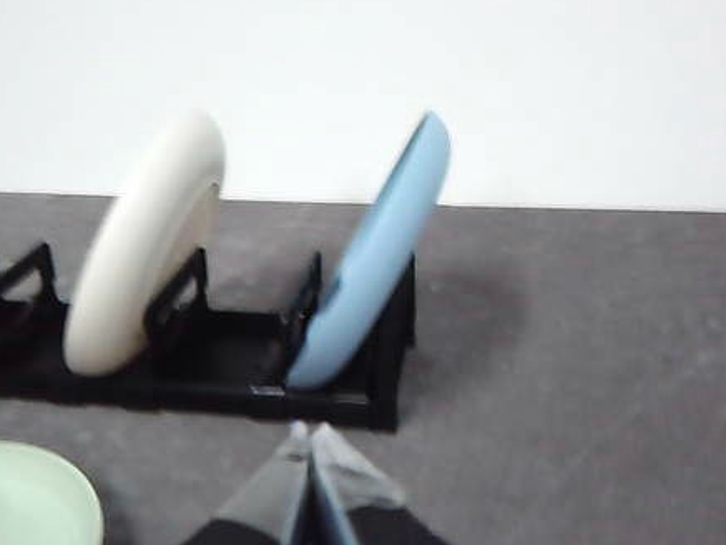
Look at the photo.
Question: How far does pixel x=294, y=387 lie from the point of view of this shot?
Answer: 47.3cm.

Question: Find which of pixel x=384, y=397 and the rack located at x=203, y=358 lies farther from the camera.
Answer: The rack located at x=203, y=358.

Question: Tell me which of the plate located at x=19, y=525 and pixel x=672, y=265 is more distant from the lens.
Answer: Pixel x=672, y=265.

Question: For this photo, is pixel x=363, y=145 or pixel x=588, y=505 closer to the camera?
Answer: Pixel x=588, y=505.

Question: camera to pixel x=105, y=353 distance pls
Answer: 46.3cm.

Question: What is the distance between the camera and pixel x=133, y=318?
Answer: 45.7cm.

